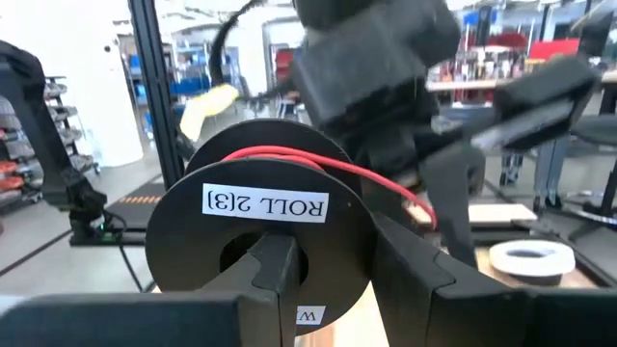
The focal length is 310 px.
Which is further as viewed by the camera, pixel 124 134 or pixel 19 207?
pixel 124 134

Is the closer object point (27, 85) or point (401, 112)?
point (401, 112)

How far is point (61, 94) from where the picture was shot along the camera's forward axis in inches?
134.50

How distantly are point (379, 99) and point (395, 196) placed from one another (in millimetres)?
49

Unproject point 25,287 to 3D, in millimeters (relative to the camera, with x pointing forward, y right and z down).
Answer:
(1849, -1676, 685)

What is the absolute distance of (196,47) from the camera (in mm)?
5389

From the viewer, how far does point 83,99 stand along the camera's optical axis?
3497 mm

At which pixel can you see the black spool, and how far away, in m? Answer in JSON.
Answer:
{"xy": [265, 226], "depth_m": 0.087}

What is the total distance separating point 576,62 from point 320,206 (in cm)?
13.3

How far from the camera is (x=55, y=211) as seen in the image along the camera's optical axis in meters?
2.858

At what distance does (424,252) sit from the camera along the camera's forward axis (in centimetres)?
7.4

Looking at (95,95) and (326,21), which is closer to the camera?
(326,21)

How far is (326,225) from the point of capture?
88mm

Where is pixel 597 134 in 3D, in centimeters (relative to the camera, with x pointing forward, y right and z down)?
(193.8, 182.3, -24.2)

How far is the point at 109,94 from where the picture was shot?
3580 millimetres

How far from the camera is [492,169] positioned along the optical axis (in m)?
3.043

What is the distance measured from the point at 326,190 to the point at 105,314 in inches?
2.30

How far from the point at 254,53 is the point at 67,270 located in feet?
13.550
